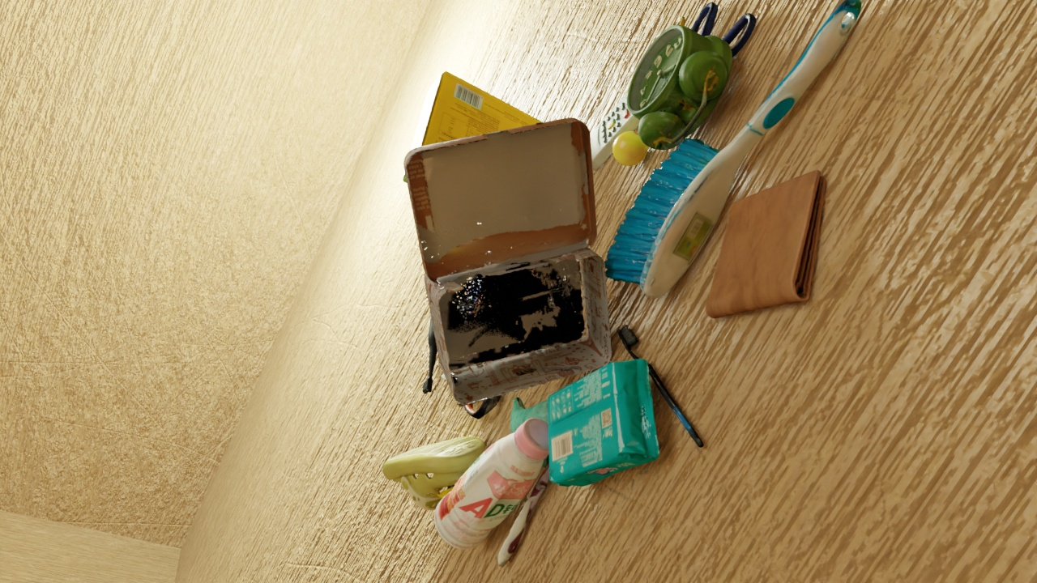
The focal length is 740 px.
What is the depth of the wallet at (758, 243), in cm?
61.9
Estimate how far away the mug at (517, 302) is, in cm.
96.3
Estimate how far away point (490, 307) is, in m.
0.994
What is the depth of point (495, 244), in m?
0.696
